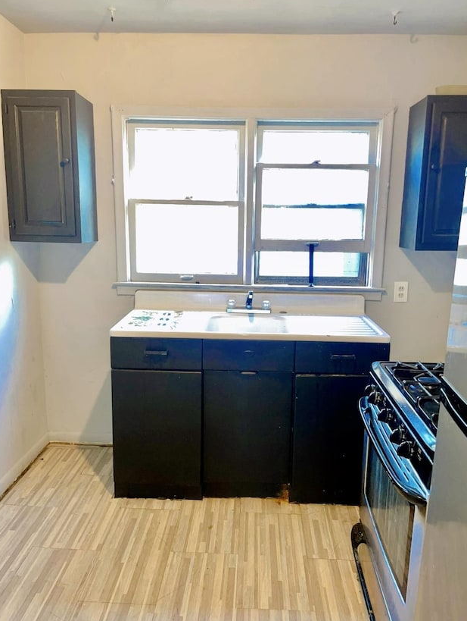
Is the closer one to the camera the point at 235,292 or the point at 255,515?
the point at 255,515

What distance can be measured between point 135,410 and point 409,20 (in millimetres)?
2333

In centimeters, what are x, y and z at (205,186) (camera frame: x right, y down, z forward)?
(-16, -73, 250)

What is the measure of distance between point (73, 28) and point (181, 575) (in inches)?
106

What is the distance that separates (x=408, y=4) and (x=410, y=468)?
200 centimetres

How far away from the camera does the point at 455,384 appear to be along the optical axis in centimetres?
89

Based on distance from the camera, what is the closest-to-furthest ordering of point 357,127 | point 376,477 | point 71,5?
point 376,477 < point 71,5 < point 357,127

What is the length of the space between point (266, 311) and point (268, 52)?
1.39 metres

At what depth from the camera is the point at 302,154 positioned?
8.01 feet

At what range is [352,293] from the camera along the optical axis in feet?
8.14

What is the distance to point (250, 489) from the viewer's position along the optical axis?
221 cm

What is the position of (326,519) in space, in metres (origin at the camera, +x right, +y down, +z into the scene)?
(0.45, 1.01, 2.08)

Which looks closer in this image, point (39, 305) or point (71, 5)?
point (71, 5)

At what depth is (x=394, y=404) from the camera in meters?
1.40

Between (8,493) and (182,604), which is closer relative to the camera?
(182,604)

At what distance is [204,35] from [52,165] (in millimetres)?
1063

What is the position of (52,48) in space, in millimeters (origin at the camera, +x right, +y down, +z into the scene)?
(-984, -1425, 2331)

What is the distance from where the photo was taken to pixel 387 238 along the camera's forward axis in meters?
2.44

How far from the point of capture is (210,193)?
2507 mm

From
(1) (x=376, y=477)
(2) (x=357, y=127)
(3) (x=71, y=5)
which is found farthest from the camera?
(2) (x=357, y=127)

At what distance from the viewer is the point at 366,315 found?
2459 millimetres

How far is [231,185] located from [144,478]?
5.47 ft

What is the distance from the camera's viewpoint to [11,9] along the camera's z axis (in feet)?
6.76
